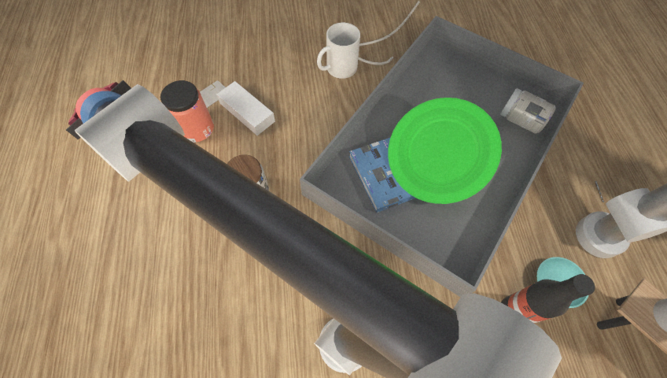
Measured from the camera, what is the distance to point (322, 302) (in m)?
0.292

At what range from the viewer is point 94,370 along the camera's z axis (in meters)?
0.707

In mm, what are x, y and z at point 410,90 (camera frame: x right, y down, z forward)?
(201, -254, 1004)

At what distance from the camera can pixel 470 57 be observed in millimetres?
1056

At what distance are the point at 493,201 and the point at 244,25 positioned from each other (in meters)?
0.825

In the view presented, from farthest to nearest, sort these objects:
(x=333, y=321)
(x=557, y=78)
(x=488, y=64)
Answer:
1. (x=488, y=64)
2. (x=557, y=78)
3. (x=333, y=321)

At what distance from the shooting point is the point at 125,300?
0.763 metres

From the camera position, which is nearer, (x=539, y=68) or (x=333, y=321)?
(x=333, y=321)

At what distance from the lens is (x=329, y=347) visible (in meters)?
0.592

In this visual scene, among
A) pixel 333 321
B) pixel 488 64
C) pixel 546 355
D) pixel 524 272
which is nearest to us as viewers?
pixel 546 355

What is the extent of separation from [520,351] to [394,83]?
2.831 ft

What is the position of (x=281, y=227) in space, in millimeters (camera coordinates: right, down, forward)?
(-42, 31, 313)

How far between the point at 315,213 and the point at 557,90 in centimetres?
68.8

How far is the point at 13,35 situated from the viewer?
3.556ft

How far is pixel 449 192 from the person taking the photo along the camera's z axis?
81.8cm

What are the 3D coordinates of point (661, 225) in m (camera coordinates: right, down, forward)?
(0.573, 0.064, 0.677)

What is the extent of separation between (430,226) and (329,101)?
1.335 ft

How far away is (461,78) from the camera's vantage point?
3.362 feet

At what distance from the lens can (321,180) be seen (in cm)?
88.3

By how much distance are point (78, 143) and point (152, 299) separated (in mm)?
443

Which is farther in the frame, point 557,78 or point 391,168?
point 557,78

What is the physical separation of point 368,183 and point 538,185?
393mm
